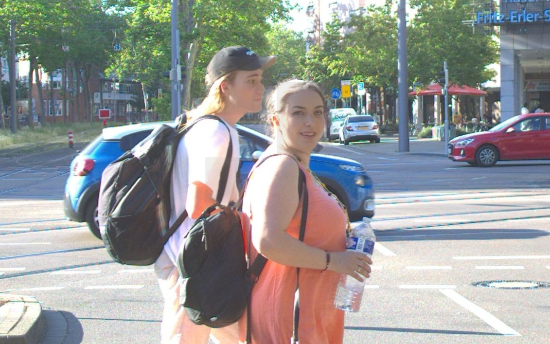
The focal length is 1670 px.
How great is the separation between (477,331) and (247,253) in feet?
22.0

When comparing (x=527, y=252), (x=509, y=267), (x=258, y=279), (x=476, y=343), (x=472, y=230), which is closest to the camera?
(x=258, y=279)

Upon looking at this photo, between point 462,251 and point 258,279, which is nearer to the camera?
point 258,279

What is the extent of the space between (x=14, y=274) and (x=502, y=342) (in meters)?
6.92

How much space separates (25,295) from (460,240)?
6.80 m

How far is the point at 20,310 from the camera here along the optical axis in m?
12.2

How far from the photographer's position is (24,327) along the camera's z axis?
1141 cm

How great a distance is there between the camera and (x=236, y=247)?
5432 mm

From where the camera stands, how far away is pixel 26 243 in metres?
20.8

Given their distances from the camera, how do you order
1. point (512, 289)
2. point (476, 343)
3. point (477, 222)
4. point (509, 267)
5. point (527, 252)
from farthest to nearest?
1. point (477, 222)
2. point (527, 252)
3. point (509, 267)
4. point (512, 289)
5. point (476, 343)

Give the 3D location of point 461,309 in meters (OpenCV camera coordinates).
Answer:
(1.49, 1.09, 13.31)

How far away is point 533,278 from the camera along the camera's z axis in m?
15.7

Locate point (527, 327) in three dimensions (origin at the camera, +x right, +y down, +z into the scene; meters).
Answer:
(1.86, 1.13, 12.22)

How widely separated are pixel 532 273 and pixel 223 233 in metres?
11.0

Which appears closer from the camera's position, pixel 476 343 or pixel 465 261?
pixel 476 343

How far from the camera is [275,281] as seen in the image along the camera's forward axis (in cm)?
524

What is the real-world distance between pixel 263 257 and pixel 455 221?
62.2ft

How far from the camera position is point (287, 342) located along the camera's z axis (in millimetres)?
5298

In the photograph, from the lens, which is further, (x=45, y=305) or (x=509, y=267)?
(x=509, y=267)

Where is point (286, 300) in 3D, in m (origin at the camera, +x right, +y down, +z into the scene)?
(0.04, 0.41, 5.36)

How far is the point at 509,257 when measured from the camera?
1784 cm

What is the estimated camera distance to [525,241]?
19.5 meters

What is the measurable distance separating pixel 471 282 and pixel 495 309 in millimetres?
2023
